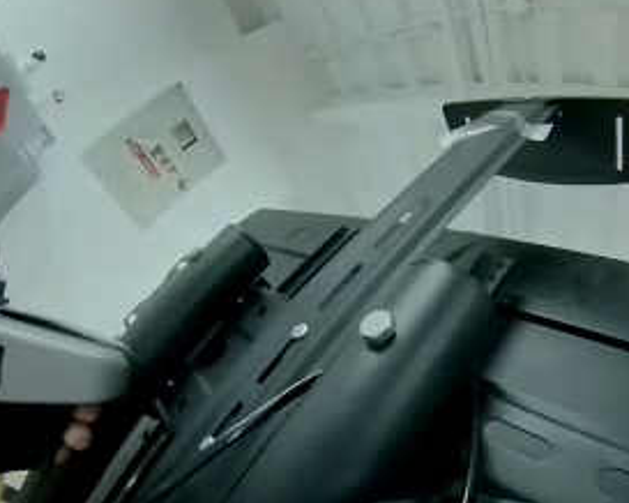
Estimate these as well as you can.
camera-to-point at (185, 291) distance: 0.28 m
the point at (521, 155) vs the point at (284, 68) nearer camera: the point at (521, 155)
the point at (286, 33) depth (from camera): 2.14 m
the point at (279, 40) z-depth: 2.12 m
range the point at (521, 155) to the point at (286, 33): 2.16 m
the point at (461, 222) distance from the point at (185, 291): 2.15 m
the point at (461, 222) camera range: 2.15 m
